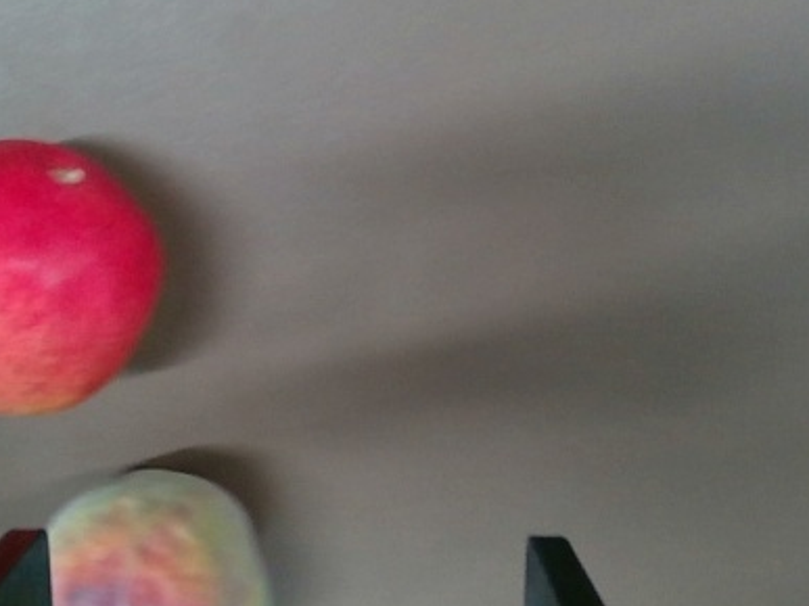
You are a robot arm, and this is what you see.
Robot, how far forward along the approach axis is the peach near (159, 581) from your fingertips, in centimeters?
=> 6.7
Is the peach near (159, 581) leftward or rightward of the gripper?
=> left
